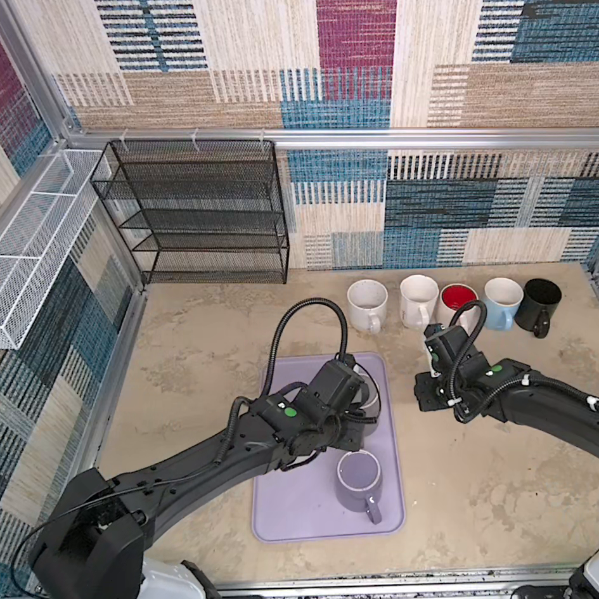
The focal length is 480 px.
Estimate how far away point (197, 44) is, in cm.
83.4
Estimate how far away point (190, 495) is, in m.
0.483
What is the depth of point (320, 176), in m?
1.070
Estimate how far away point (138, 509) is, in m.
0.438
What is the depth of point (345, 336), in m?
0.731
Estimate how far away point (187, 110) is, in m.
0.927
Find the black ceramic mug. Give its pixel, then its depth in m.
(541, 298), 1.043 m
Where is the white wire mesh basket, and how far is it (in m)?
(2, 305), 0.720 m
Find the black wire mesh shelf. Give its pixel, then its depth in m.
(188, 211), 1.121 m
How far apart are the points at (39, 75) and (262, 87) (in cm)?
38.6
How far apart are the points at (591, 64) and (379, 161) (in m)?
0.428
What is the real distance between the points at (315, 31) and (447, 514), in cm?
86.8
